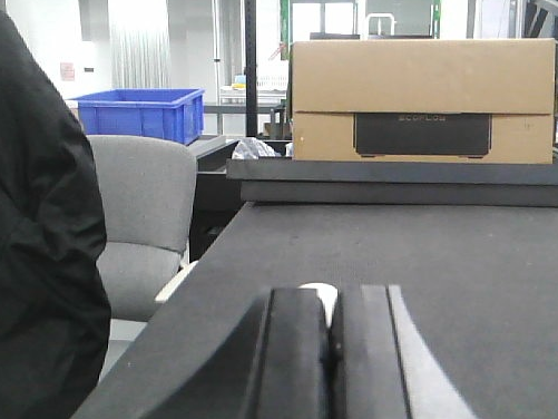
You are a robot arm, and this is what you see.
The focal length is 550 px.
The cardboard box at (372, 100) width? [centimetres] 21.1 centimetres
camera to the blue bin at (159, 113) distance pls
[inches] 60.6 inches
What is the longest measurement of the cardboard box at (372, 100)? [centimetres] 45.0 centimetres
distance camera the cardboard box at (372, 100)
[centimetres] 95.5 centimetres
